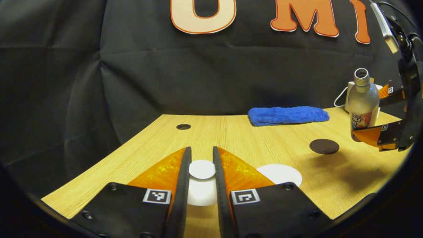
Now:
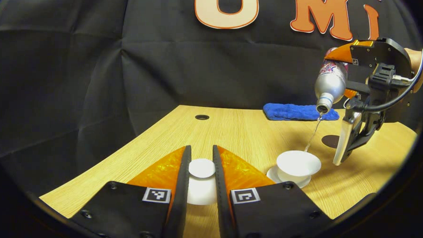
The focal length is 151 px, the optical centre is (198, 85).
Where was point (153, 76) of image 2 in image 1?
[133, 86]
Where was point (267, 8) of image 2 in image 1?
[245, 9]
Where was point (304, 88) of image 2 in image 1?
[290, 90]
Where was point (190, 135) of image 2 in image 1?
[169, 147]
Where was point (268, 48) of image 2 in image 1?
[249, 51]
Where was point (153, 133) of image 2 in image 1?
[132, 146]
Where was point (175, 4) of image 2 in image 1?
[151, 11]
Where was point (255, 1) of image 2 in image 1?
[232, 2]
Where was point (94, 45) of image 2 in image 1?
[73, 59]
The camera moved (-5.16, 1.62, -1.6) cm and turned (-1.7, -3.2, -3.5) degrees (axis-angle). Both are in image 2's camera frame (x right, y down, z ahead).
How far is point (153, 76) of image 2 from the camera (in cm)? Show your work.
Match in image 1: (133, 86)
Lens distortion: too large to triangulate
Depth ≈ 69.0 cm
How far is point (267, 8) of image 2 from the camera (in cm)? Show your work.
Match in image 1: (245, 9)
Lens distortion: too large to triangulate
Depth ≈ 53.7 cm
